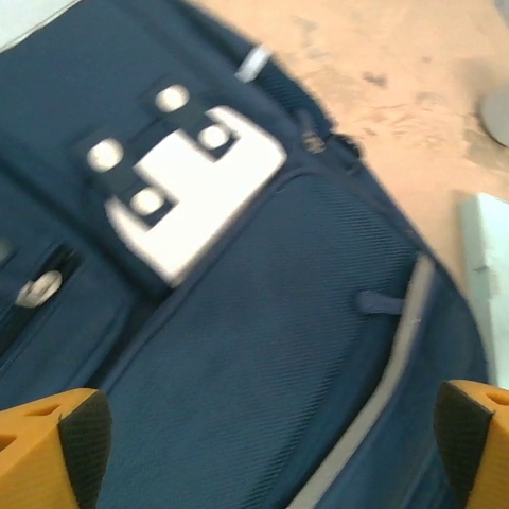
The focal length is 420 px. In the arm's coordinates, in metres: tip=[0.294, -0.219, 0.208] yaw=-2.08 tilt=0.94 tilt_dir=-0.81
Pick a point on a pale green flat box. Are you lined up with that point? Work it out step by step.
Pale green flat box: at (503, 286)
Spot straight below the gripper: (168, 420)
Error right in the image ≈ 0.297 m
Error up in the image ≈ 0.121 m
Image right, in the arm's axes = (cos(yaw), sin(yaw)) = (cos(-2.08), sin(-2.08)) = (-0.487, -0.873)
Image up, in the arm's axes = (-sin(yaw), cos(yaw)) = (0.873, -0.487)
Move = error right × image right + error up × image up = 0.297 × (-0.487, -0.873) + 0.121 × (0.873, -0.487) = (-0.039, -0.318) m
Target = tip + move = (0.294, -0.219) + (-0.039, -0.318) = (0.255, -0.537) m
Distance to move = √((-0.039)² + (-0.318)²) = 0.320 m
Lined up (within 0.02 m)? 0.320 ≥ 0.02, so no
